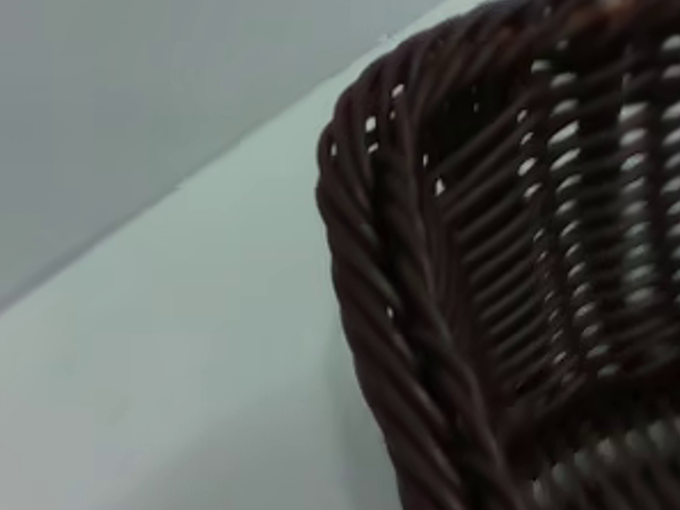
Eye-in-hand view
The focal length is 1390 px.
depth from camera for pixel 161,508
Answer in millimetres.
Close to 425 millimetres.
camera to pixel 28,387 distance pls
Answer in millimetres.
Looks like 467 millimetres.
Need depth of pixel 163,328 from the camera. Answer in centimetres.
Pixel 163,328 sits about 46.5 centimetres away.
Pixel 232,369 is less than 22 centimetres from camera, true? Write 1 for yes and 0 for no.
0
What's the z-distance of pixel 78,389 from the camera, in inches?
18.1 inches or so.
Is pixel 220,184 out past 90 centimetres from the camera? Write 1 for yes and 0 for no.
0
